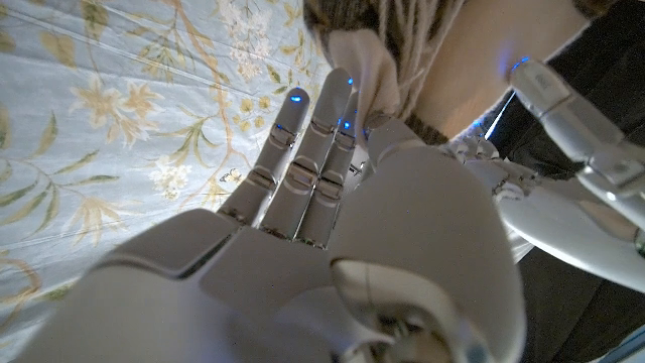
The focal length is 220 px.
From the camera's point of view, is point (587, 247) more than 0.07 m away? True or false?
True
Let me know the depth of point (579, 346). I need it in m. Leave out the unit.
0.994
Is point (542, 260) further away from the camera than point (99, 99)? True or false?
True
